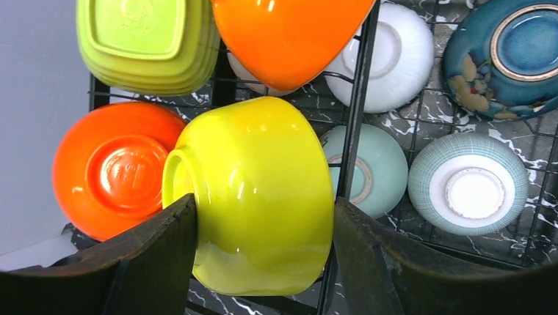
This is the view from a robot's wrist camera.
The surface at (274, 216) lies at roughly 0.129 m from the camera.
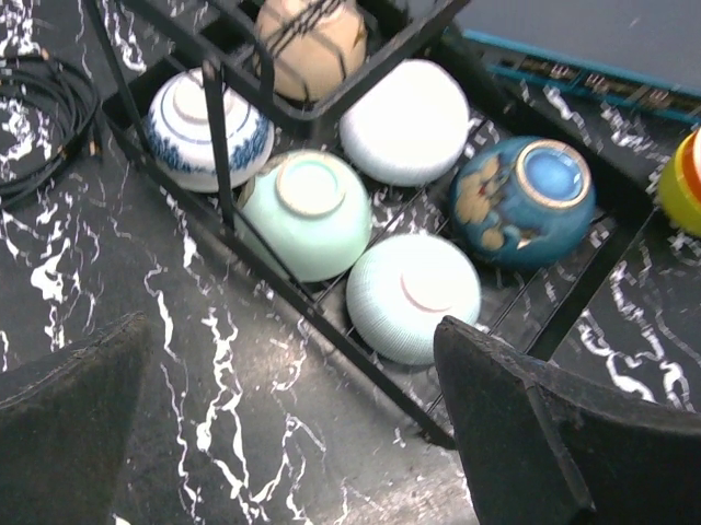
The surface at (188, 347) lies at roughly 0.391 m from the camera.
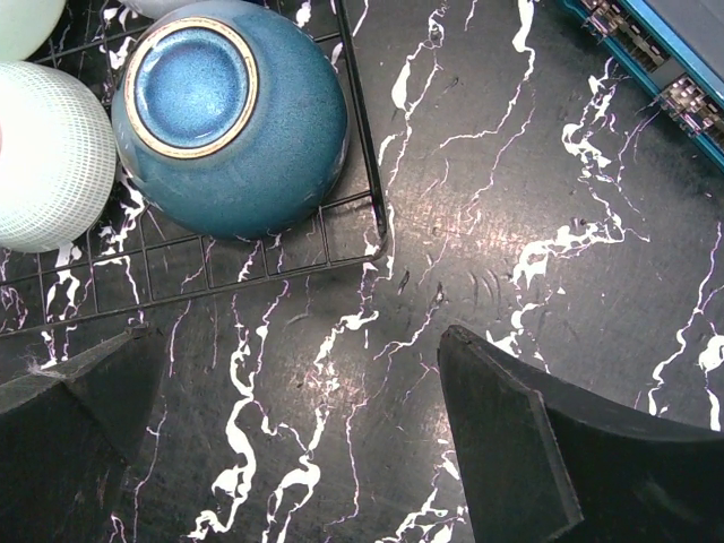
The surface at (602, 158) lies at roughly 0.282 m from the camera.
